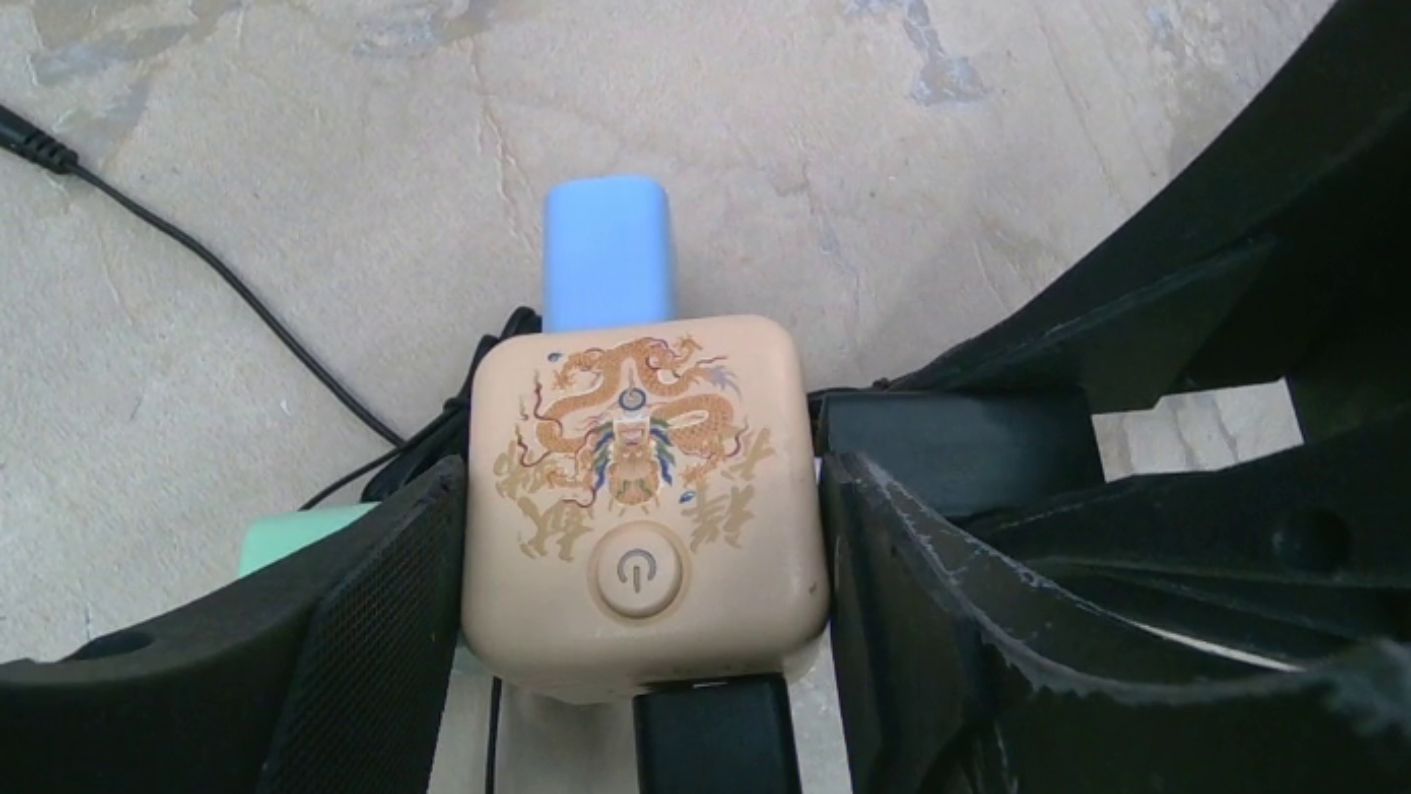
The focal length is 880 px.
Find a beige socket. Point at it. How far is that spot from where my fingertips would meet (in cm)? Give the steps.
Where the fingertips would meet: pixel (661, 468), depth ≈ 14.8 cm
Beige socket: pixel (642, 579), depth ≈ 12.8 cm
Forward = object depth − fingertip depth = 12.8 − 14.8 = -2.0 cm
Right of the fingertips ≈ -0.2 cm
Down from the fingertips ≈ 1.3 cm
Distance = √(forward² + right² + down²) = √((-2.0)² + (-0.2)² + 1.3²) = 2.4 cm
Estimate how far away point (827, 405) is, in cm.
16.1
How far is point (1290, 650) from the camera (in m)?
0.142
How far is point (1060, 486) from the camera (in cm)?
15.1
